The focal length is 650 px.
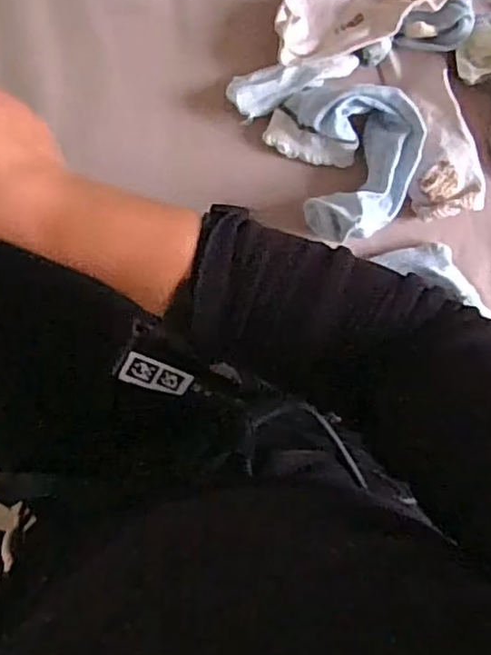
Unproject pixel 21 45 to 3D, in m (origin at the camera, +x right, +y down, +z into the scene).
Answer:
(-0.191, -0.241, 0.535)

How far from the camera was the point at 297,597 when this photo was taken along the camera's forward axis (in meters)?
0.401

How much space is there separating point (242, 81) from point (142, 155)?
0.103 m

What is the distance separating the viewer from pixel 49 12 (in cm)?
53.2

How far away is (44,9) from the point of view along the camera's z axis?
533 millimetres

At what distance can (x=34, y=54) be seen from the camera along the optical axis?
0.532 m

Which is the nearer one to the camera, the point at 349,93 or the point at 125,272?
the point at 125,272

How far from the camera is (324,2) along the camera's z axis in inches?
19.54

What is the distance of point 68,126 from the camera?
52.8cm

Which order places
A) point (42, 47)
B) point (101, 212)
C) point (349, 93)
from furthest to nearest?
point (42, 47)
point (349, 93)
point (101, 212)

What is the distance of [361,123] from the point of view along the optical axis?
20.39 inches

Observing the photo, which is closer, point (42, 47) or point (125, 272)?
point (125, 272)

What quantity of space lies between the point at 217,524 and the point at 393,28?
1.282 feet

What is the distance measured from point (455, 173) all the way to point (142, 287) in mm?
296

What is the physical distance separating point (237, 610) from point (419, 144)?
13.70 inches

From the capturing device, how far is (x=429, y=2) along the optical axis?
472 millimetres

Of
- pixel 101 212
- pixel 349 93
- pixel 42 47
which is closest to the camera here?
pixel 101 212

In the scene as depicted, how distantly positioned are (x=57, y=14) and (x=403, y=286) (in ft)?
1.298

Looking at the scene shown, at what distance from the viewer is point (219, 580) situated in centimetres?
41.9

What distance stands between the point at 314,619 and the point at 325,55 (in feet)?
1.321

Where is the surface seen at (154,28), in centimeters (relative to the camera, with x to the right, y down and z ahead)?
(-7.6, -25.2, 52.3)

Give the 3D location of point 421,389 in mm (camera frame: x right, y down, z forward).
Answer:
(92, 30, 340)
